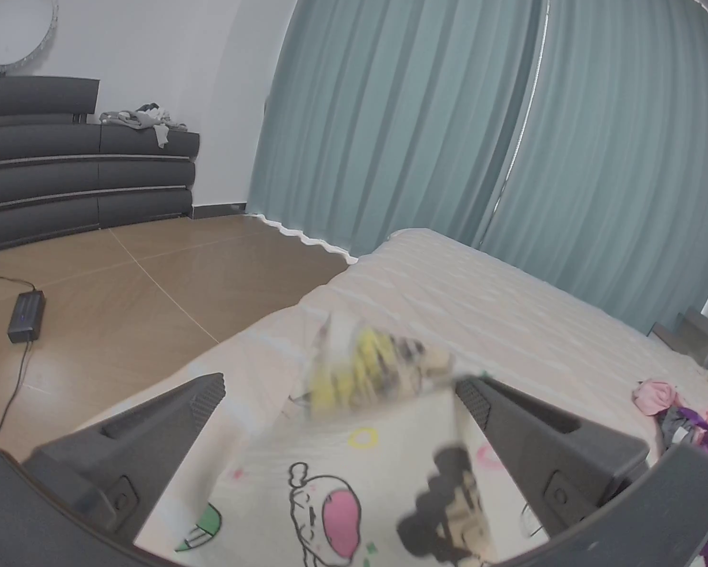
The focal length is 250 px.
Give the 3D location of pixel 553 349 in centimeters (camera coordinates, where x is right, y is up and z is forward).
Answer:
(35.3, -12.5, 36.7)

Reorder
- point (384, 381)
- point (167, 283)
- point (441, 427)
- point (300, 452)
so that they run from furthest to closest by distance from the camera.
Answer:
point (167, 283) > point (384, 381) > point (441, 427) > point (300, 452)

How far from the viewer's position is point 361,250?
5.149 feet

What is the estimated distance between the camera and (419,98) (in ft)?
3.61

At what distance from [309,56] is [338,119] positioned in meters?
0.53

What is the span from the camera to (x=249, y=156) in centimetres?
154.0

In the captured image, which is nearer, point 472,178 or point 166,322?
point 166,322

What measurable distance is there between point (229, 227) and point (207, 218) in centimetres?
20.0

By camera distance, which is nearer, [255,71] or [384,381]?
[384,381]

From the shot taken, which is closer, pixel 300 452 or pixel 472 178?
pixel 300 452

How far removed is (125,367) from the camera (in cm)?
48.3

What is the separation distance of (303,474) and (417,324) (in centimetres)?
24.0

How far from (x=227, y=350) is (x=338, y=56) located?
5.701 ft

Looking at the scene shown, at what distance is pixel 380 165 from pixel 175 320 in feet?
4.17

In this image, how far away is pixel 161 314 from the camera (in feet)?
2.26

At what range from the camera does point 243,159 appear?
4.969ft

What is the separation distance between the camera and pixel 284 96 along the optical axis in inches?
53.41

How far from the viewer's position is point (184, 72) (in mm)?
1039

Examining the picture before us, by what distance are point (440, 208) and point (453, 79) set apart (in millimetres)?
714

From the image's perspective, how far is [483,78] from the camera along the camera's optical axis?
0.93m

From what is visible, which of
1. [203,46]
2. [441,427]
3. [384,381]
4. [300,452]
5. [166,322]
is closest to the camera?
[300,452]

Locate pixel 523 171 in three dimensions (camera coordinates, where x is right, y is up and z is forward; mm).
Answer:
(862, 534, 1016)

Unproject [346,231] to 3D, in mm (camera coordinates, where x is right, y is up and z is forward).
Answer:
(-47, 334, 1578)
